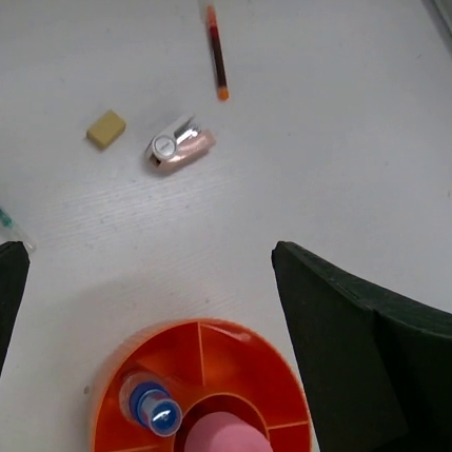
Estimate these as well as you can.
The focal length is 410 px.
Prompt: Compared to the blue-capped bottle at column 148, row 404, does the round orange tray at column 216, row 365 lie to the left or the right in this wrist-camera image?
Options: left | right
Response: right

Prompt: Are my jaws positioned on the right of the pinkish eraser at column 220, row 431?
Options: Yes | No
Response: No

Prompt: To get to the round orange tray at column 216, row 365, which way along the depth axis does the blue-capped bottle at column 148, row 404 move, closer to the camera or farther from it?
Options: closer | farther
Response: farther

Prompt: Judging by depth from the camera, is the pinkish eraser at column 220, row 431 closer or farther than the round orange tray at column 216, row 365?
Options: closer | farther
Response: closer

